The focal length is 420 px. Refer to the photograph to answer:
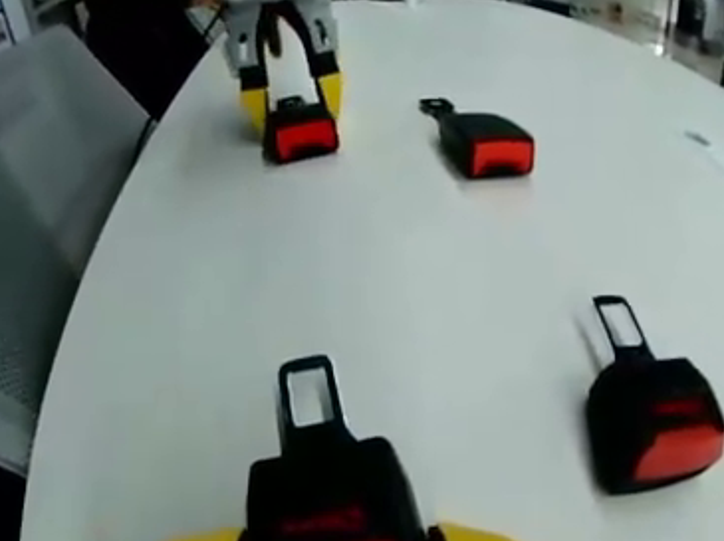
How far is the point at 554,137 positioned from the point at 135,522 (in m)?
0.387

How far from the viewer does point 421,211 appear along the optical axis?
0.244 meters

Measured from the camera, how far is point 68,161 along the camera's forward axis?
0.968 ft

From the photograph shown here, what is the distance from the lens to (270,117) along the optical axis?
30.2cm

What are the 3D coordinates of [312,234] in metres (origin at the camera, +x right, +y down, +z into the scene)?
(-0.027, -0.020, 0.234)

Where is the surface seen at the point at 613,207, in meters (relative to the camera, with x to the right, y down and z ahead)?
(0.169, -0.050, 0.245)

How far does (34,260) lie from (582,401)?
1.066 feet

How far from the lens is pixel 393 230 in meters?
0.231

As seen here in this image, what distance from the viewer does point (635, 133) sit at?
0.348 meters

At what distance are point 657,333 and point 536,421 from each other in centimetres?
8.8

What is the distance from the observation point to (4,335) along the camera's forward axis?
0.173m

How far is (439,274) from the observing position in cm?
20.3

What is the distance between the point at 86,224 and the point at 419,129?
286 mm

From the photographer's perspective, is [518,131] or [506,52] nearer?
[518,131]

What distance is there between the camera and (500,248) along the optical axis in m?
0.216

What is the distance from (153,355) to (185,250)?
0.079 metres

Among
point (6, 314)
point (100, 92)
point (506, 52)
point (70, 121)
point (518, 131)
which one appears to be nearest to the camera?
point (6, 314)

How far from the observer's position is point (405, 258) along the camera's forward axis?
0.700 ft

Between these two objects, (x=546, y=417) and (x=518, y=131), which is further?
(x=518, y=131)

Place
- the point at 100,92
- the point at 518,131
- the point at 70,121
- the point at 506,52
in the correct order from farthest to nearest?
the point at 506,52
the point at 100,92
the point at 70,121
the point at 518,131

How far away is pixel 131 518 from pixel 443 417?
0.125m

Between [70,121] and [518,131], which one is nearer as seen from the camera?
[518,131]

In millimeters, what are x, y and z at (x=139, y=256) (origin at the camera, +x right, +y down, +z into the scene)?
(-138, -13, 238)
